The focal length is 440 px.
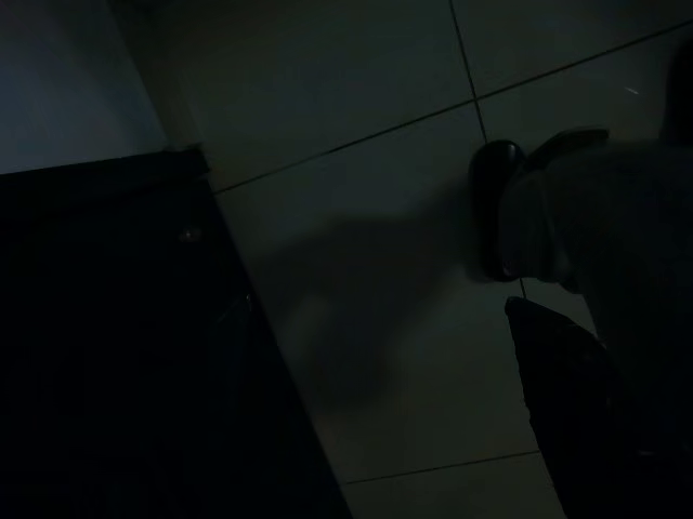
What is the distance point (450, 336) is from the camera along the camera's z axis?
2.077ft

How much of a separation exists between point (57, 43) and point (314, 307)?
42.3 cm

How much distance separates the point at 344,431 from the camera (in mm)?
707

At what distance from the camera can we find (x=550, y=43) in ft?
1.646

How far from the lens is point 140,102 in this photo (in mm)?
522

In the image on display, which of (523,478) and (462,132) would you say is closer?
(462,132)

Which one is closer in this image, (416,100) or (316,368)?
(416,100)

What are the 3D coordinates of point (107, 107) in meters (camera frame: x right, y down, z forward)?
(-0.254, -0.159, 0.460)

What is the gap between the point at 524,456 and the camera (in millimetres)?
684

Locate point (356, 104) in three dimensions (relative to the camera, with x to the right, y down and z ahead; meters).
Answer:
(0.008, -0.192, 0.548)

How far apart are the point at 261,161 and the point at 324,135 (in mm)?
91

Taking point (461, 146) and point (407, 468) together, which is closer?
point (461, 146)

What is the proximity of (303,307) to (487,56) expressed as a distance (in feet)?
1.333

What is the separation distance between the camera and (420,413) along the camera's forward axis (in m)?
0.683

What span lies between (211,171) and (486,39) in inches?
14.96

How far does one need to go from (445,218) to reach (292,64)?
0.274 m

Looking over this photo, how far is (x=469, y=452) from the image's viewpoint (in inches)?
27.32

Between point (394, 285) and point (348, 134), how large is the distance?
0.214 metres

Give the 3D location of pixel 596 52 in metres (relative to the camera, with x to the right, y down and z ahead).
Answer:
(0.279, -0.235, 0.498)

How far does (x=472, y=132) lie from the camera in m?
0.544

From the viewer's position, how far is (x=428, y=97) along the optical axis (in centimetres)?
53.5
